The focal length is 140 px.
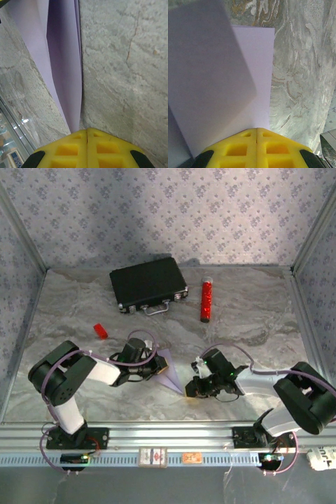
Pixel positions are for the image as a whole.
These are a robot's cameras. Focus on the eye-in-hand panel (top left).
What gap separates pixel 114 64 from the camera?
6.8cm

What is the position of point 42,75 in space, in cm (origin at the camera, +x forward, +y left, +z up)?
(12.1, 3.6, 0.8)

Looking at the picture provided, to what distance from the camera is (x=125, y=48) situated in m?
0.06

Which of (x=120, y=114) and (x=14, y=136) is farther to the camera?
(x=14, y=136)

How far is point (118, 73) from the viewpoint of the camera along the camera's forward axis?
2.67 inches

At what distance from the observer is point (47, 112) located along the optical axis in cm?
13.6

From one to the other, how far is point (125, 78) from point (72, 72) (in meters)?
0.04

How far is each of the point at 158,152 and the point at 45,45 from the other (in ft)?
0.33

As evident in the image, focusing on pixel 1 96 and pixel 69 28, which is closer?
pixel 69 28

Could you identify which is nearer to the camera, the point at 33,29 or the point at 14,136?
the point at 33,29

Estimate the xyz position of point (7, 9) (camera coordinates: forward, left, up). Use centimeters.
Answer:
(15.0, 8.3, 8.1)

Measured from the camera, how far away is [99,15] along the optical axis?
68 mm

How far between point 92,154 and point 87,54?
5.2 centimetres

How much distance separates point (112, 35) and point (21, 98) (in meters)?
0.16

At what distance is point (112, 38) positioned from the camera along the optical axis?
6.6 cm

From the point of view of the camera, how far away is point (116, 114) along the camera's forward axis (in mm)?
75

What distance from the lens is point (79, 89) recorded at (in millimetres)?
89
